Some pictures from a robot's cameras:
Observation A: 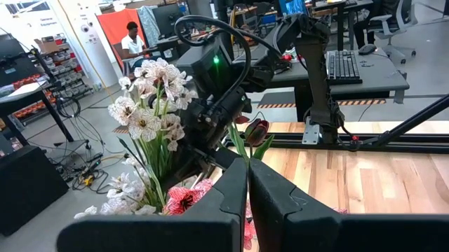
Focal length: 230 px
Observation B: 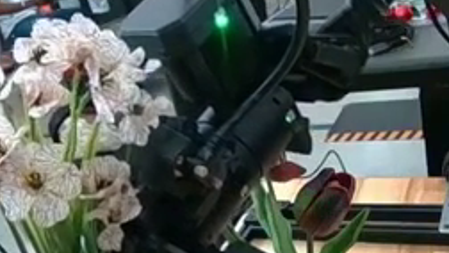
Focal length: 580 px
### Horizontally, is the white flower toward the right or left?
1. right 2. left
2. left

